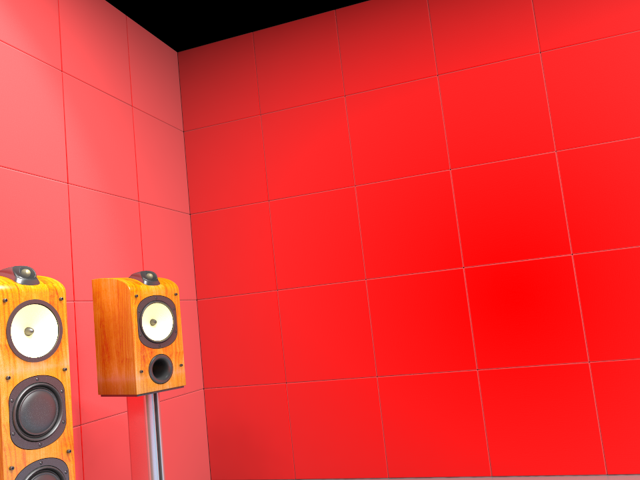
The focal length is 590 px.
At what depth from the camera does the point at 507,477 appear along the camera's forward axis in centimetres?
277

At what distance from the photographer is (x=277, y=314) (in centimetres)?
321

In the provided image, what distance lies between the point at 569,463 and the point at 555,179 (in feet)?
4.33

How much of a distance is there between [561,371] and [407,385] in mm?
722

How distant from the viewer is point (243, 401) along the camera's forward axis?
127 inches

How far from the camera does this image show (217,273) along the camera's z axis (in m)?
3.35

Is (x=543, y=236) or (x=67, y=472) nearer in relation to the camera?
(x=67, y=472)

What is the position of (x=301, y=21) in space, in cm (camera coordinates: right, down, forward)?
(-11, -123, 333)

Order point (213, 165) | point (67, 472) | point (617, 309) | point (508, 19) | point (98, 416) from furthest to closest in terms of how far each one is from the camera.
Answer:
point (213, 165) > point (508, 19) > point (617, 309) > point (98, 416) > point (67, 472)

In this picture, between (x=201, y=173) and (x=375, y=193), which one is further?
(x=201, y=173)

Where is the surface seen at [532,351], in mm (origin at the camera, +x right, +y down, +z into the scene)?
(1003, 528, 2799)

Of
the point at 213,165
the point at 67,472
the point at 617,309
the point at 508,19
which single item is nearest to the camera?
the point at 67,472

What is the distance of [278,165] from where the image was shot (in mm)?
3294

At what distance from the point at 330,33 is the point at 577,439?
7.87 ft

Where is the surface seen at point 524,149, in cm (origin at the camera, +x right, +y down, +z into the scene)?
(100, -44, 289)

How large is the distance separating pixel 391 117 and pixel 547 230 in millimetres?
971

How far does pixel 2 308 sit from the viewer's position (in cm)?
146

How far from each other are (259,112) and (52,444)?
2.25 metres

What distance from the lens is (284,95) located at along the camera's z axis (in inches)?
131

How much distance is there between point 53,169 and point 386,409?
1.92m

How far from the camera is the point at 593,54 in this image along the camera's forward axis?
2834 mm

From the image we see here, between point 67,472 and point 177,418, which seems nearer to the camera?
point 67,472

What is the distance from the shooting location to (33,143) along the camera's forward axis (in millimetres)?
2341
